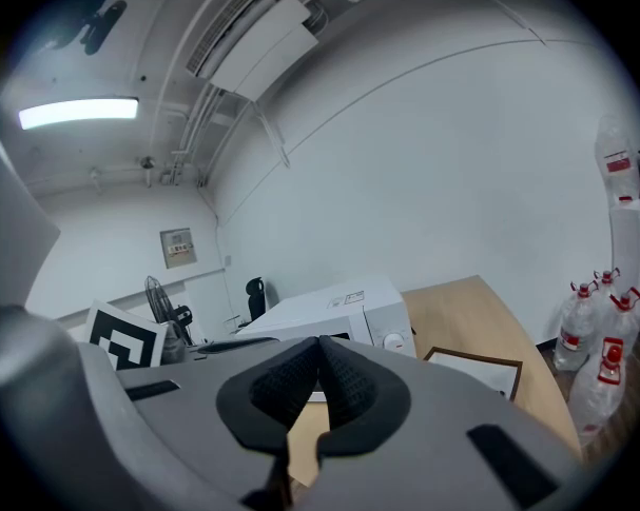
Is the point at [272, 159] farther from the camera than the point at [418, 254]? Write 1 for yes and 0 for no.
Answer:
1
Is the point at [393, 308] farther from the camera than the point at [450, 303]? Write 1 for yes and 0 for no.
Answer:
0
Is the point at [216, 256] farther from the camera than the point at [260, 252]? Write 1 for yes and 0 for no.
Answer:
1
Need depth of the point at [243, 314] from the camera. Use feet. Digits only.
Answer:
8.1
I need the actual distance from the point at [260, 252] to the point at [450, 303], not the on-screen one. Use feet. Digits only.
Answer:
6.2
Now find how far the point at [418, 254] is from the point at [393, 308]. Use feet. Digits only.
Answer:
2.8
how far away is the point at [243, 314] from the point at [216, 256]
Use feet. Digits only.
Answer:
3.6
